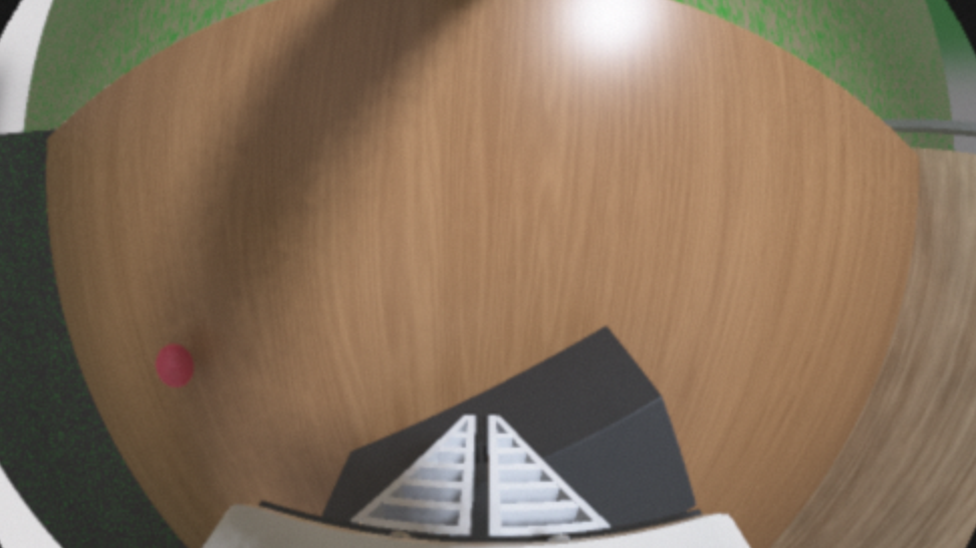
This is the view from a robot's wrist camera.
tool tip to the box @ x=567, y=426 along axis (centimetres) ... 1.9
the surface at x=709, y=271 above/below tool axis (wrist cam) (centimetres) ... up: 4.1
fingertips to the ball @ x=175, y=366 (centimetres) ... 25.1
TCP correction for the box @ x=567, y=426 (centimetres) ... right: 3.8 and down: 1.8
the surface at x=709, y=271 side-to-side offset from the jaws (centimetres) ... right: 14.7
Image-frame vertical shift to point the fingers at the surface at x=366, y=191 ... up
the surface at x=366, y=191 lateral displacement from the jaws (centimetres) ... left: 6.5
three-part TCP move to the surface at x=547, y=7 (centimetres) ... right: 3.6, up: 19.6 and forward: 8.2
